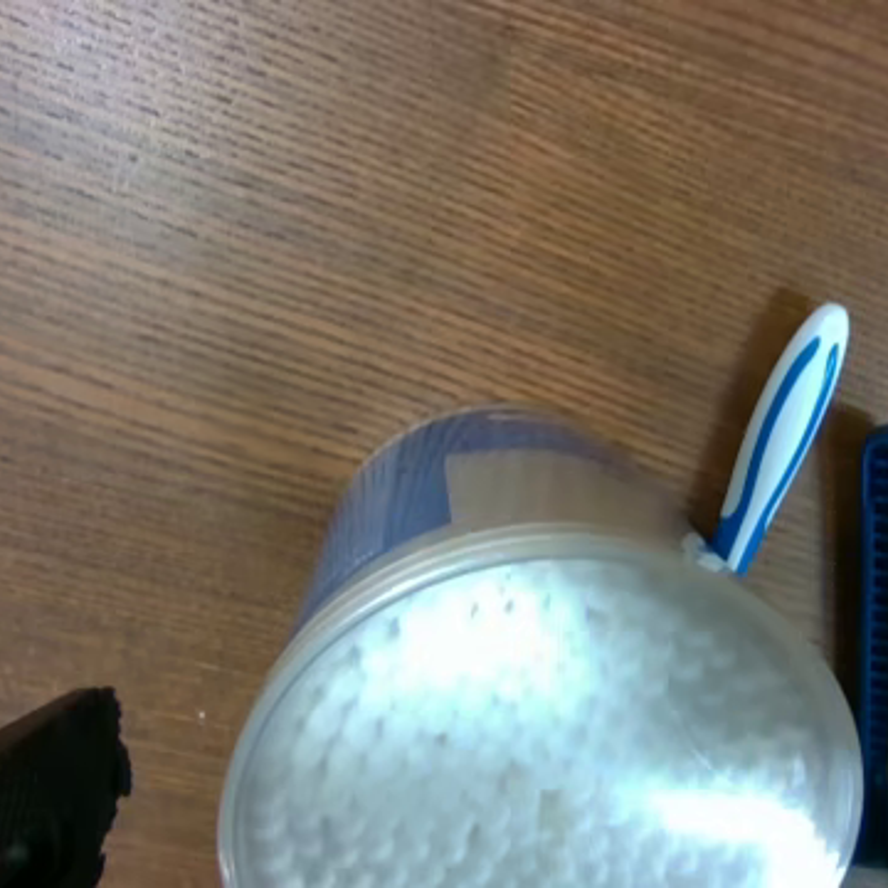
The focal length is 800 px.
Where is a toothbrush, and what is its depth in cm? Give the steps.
Pixel: (793, 405)
Edge pixels: (750, 423), (807, 448)
Span in pixels = √((807 - 750)² + (448 - 423)²) = 62 px
Actual span ≈ 1.3 cm
Distance = focal length × actual span / span in pixels = 800 × 1.3 / 62 = 16.8 cm
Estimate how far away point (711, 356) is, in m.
0.172
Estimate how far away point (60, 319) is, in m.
0.156
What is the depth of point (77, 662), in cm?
17.6
